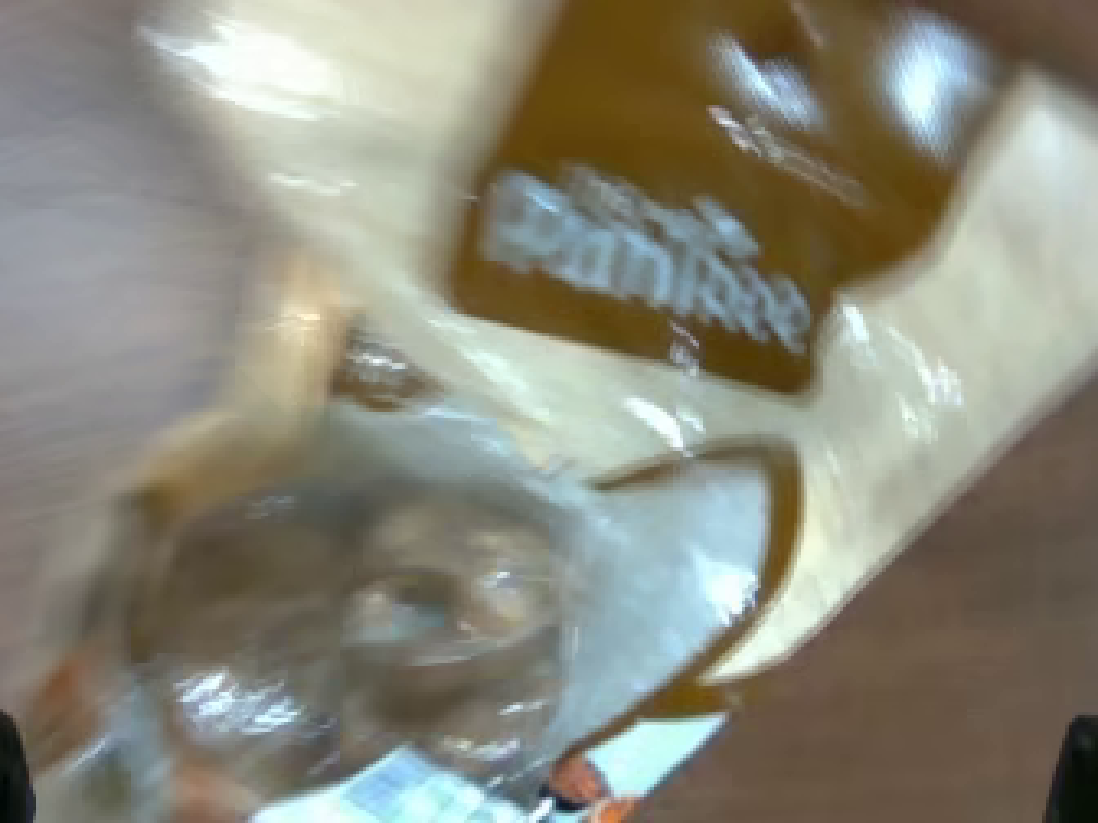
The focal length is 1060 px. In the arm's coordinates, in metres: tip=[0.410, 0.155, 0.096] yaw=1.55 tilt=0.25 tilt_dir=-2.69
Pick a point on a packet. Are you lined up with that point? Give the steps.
Packet: pixel (727, 243)
Spot straight below the gripper: (605, 448)
Gap right in the picture: about 0.020 m
Gap up in the picture: about 0.038 m
Picture right, in the arm's axes = (cos(yaw), sin(yaw)) = (cos(1.55), sin(1.55)) = (0.021, 1.000)
Picture up, in the arm's axes = (-sin(yaw), cos(yaw)) = (-1.000, 0.021)
Move = gap right * picture right + gap up * picture up = 0.020 * (0.021, 1.000) + 0.038 * (-1.000, 0.021) = (-0.038, 0.021) m
Goal = tip + move = (0.410, 0.155) + (-0.038, 0.021) = (0.372, 0.176) m
Length of the move = sqrt((-0.038)^2 + 0.021^2) = 0.043 m
Lined up (within 0.02 m)? 0.043 >= 0.02, so no
